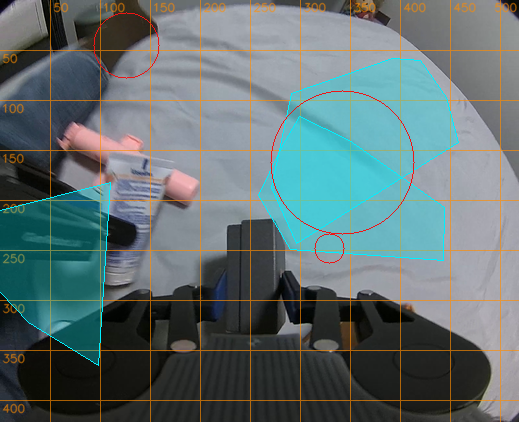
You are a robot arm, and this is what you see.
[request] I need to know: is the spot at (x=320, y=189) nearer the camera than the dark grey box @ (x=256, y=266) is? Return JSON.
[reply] {"result": false}
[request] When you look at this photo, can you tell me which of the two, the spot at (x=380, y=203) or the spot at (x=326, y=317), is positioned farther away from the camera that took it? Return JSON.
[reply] {"result": "spot at (x=380, y=203)"}
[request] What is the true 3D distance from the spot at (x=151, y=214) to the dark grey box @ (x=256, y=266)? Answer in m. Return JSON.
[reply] {"result_m": 0.107}
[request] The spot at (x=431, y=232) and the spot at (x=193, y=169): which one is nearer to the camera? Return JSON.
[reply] {"result": "spot at (x=193, y=169)"}
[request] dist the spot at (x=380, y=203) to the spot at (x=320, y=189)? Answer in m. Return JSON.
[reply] {"result_m": 0.087}
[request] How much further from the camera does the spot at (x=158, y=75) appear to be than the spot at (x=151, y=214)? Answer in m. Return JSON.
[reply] {"result_m": 0.109}
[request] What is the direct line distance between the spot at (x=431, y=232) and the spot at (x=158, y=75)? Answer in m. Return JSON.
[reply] {"result_m": 0.464}
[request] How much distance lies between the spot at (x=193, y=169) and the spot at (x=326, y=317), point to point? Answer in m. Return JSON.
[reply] {"result_m": 0.209}
